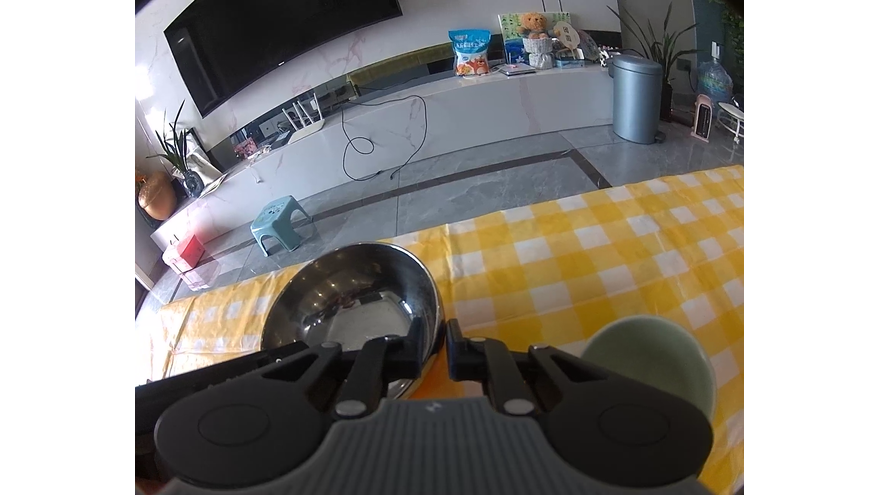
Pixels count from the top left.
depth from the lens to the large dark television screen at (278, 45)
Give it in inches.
37.9
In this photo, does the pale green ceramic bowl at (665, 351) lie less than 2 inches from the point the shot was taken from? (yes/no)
No
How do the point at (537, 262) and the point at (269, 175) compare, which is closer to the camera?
point at (537, 262)
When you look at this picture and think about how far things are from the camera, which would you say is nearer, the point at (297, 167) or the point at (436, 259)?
point at (436, 259)
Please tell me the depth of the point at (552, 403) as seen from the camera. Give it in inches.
2.4
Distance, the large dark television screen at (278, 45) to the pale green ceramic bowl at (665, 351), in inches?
63.8
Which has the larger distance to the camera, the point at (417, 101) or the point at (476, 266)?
point at (417, 101)
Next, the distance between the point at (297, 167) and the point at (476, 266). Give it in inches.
51.6
